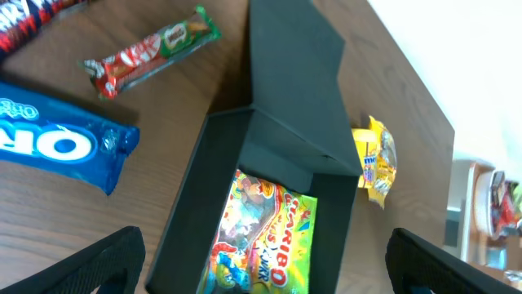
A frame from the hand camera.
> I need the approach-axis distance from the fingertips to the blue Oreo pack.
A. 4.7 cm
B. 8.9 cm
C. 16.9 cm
B
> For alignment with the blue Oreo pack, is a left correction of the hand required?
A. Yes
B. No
A
